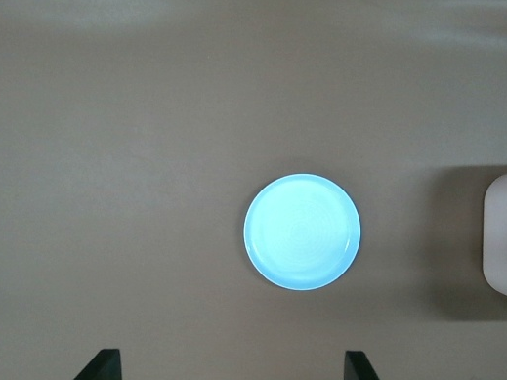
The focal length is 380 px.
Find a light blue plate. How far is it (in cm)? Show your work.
Location: (302, 222)
Endpoints: (244, 232), (359, 232)
Apparent size = 359 - 244 = 115 px
Real size ≈ 18.5 cm
Depth = focal length × real size / apparent size = 380 × 18.5 / 115 = 61.1 cm
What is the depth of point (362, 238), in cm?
62.3
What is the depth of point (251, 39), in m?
0.604
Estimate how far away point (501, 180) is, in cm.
57.9
